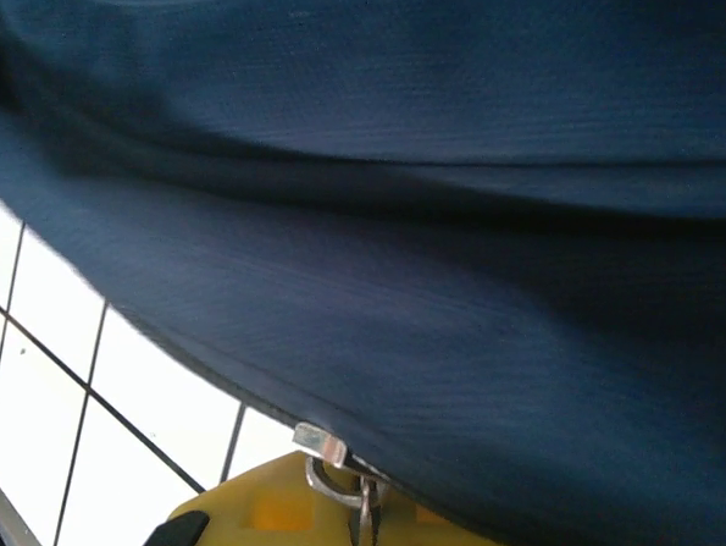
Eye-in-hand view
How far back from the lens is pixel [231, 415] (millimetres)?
Maybe 178 millimeters.
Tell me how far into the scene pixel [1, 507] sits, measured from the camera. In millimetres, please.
Estimated at 280 millimeters.
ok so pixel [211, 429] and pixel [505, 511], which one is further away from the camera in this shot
Pixel [211, 429] is further.
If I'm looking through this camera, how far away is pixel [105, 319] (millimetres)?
Maybe 227 millimeters.
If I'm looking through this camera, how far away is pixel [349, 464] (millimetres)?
Roughly 71 millimeters from the viewpoint.
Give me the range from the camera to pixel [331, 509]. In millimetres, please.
I'd estimate 64 millimeters.
